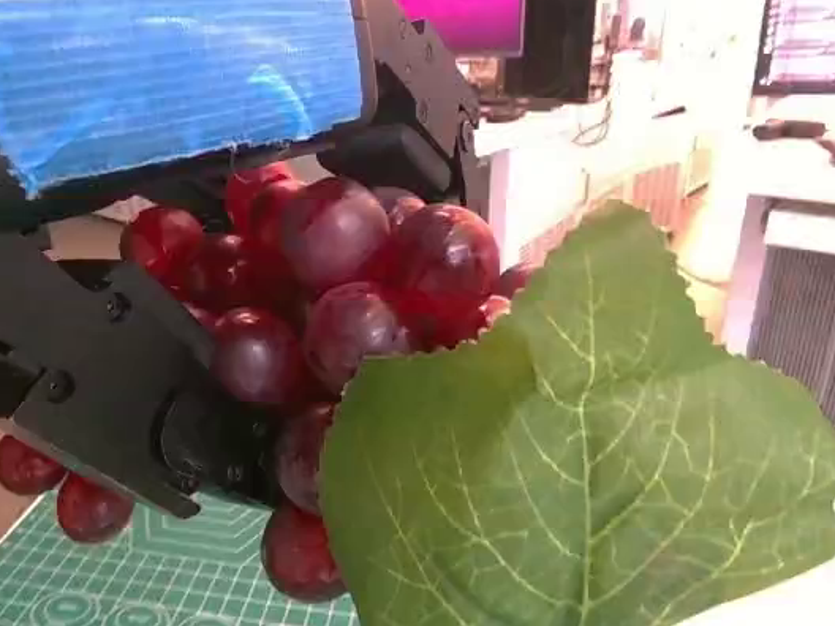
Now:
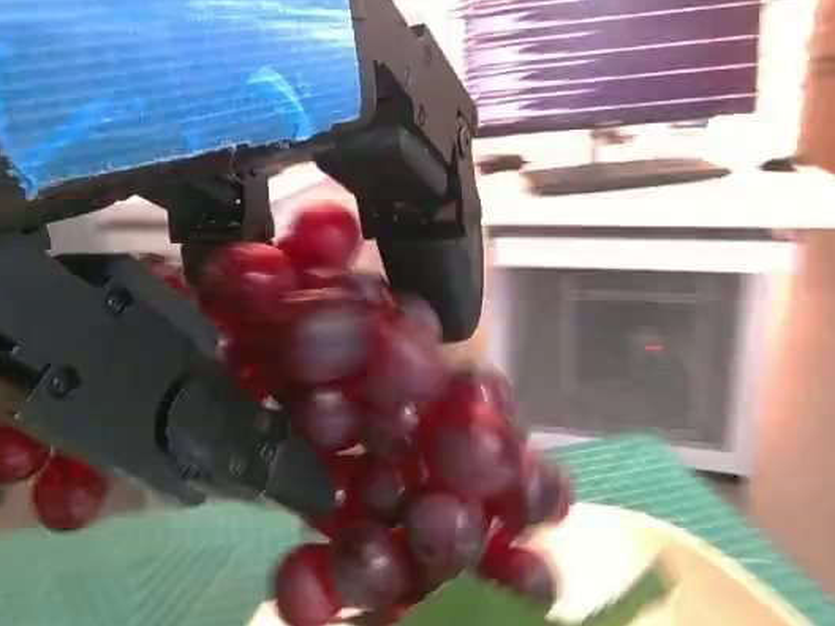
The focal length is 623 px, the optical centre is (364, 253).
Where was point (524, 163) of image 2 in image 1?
[825, 131]
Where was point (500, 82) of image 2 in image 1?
[819, 30]
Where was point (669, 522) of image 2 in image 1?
out of view
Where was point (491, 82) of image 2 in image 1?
[807, 30]
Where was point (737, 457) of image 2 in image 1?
out of view
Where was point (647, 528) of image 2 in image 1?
out of view
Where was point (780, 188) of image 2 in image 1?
out of view
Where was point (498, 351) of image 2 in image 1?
[744, 342]
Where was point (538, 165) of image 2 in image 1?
out of view
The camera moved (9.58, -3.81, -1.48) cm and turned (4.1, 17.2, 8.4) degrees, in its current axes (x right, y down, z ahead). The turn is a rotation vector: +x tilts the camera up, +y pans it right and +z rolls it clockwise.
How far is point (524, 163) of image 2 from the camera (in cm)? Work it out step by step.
Match in image 1: (825, 131)
Lens distortion: small
Without the rotation = (825, 131) rotated by (-4.1, -17.2, -8.4) degrees = (564, 148)
Disparity in x = 564 − 524 = 40 px
Pixels from centre = 564 − 364 = 200 px
Depth = (focal length × move right − pixels from centre × move ahead) ÷ disparity = (623 × 9.58 − 200 × (-1.48)) ÷ 40 = (5968.34 − (-296)) ÷ 40 = 6264.34 ÷ 40 = 156.6 cm
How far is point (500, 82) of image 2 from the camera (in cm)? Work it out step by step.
Match in image 1: (819, 30)
Lens distortion: small
Without the rotation = (819, 30) rotated by (-4.1, -17.2, -8.4) degrees = (545, 65)
Disparity in x = 545 − 500 = 45 px
Pixels from centre = 545 − 364 = 181 px
Depth = (focal length × move right − pixels from centre × move ahead) ÷ disparity = (623 × 9.58 − 181 × (-1.48)) ÷ 45 = (5968.34 − (-267.88)) ÷ 45 = 6236.22 ÷ 45 = 138.6 cm
